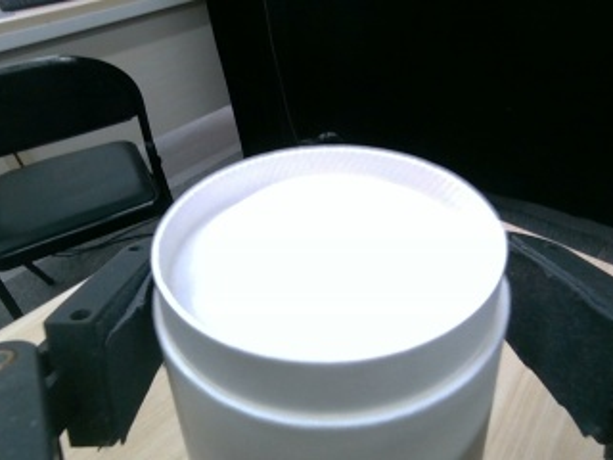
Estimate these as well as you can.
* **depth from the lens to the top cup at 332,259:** 0.084m.
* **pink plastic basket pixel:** Not in view.
